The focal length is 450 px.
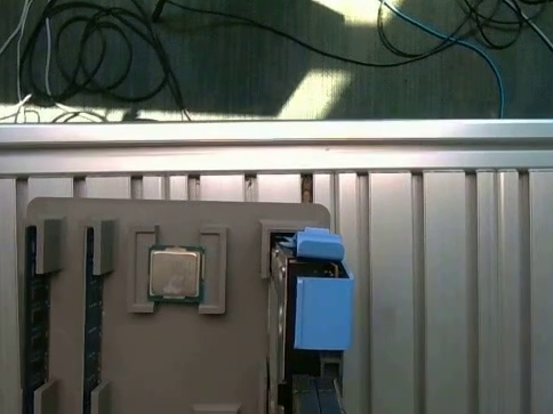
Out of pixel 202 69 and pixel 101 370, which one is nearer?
pixel 101 370

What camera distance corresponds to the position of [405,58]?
1173 mm

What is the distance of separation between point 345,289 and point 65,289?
22.7 centimetres

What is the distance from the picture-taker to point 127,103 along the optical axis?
1168 mm

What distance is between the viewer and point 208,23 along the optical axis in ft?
3.848

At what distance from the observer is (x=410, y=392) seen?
0.319 m

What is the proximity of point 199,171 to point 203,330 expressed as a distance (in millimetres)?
111

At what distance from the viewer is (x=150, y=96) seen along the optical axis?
45.99 inches

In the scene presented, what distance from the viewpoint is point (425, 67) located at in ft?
3.846

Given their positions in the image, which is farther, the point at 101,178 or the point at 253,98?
the point at 253,98

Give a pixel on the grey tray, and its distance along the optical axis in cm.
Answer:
(235,341), 31.0 cm

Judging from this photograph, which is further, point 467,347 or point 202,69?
point 202,69

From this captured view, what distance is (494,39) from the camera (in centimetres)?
117.3

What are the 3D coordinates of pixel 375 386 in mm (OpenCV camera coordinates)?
(71, 130, 319)

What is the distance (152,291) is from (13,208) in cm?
11.8

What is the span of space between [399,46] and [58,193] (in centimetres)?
105.9

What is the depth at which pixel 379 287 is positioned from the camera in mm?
322

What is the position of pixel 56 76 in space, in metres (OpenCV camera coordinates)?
(-0.560, -0.331, 1.173)
